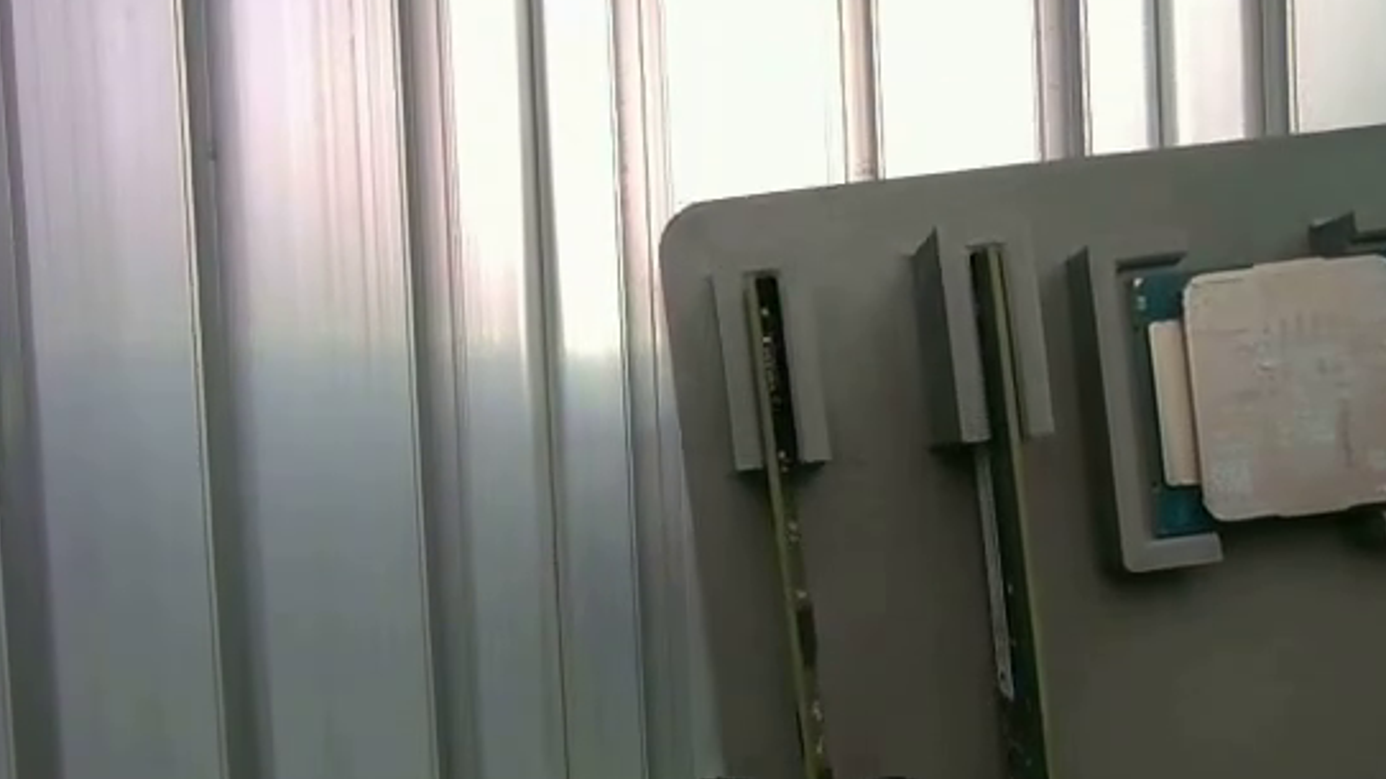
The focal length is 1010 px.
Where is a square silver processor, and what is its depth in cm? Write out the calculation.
Pixel: (1310, 381)
Edge pixels: (1299, 260), (1319, 512)
Span in pixels = sqrt((1319 - 1299)^2 + (512 - 260)^2) = 253 px
Physical span: about 4.3 cm
Depth = focal length * physical span / span in pixels = 1010 * 4.3 / 253 = 17.2 cm
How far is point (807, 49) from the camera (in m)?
0.192
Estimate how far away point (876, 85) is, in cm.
19.2
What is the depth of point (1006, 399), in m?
0.160
